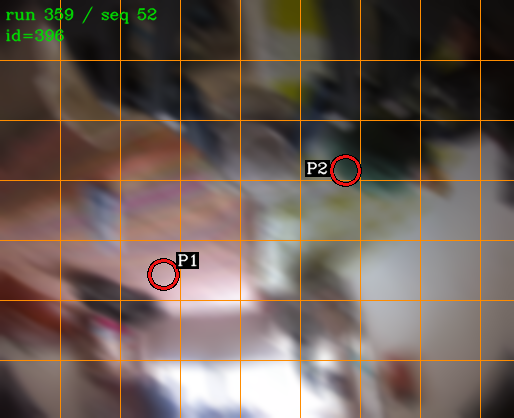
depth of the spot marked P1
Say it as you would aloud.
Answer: Fifty-one centimetres.
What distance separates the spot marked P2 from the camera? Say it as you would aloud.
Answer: Seventeen centimetres.
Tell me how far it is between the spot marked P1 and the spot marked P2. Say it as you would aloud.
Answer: Fifty-four centimetres.
